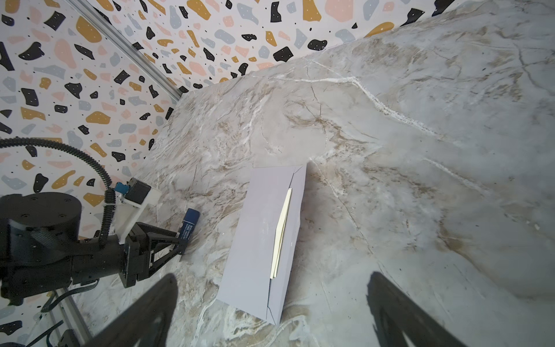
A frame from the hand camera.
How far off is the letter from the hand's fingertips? 210 mm
